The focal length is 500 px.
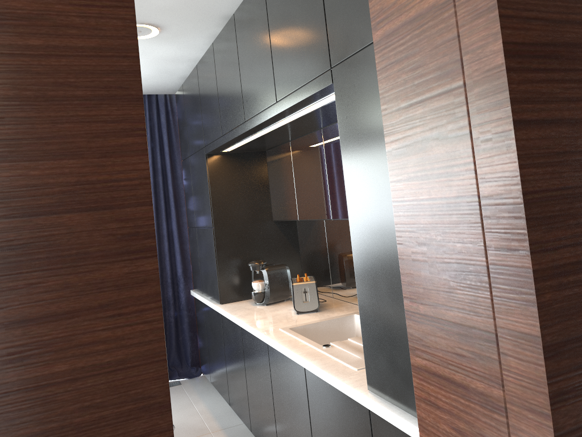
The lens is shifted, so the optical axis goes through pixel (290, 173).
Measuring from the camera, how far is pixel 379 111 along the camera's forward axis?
5.16 ft

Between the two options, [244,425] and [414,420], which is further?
[244,425]

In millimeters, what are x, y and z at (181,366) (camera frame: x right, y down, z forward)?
(-984, 1734, 4513)

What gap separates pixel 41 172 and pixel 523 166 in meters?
0.80

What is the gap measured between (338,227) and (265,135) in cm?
80

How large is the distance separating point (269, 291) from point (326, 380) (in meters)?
1.44

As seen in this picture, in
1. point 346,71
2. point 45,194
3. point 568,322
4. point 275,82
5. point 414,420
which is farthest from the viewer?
point 275,82

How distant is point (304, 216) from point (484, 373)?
7.59 feet

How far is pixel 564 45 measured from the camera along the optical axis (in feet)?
3.28

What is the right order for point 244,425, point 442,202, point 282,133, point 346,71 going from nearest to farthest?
point 442,202
point 346,71
point 282,133
point 244,425

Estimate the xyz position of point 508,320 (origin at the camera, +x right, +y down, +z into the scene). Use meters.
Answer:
(0.42, 0.28, 0.97)

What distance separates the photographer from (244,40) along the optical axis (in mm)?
2709

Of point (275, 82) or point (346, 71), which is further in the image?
point (275, 82)

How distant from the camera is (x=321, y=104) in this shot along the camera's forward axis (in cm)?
222

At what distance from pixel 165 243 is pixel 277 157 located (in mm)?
1516

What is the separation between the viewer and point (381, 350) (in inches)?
65.7

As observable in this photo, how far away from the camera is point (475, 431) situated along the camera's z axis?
108 centimetres

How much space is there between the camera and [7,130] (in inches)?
23.9

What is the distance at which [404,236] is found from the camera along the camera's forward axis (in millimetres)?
1263

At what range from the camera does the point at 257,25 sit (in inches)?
98.8

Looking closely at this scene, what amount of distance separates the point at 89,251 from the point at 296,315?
2566 millimetres

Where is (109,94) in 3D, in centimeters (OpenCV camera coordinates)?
(-24, -10, 66)

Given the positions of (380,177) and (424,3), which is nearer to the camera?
(424,3)
